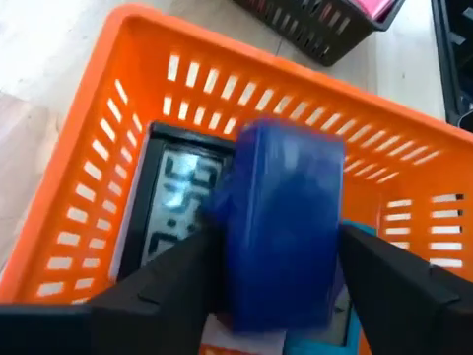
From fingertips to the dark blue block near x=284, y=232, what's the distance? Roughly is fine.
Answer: Around 2 cm, I'd say.
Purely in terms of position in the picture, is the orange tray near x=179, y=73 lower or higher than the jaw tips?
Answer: The orange tray near x=179, y=73 is higher in the picture.
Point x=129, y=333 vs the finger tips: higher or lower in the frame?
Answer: Point x=129, y=333 is lower in the frame.
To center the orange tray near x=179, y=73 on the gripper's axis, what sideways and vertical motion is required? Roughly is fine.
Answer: Shift 4 cm to the left and 5 cm up.
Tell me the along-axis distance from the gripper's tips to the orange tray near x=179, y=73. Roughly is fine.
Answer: 3 cm more.
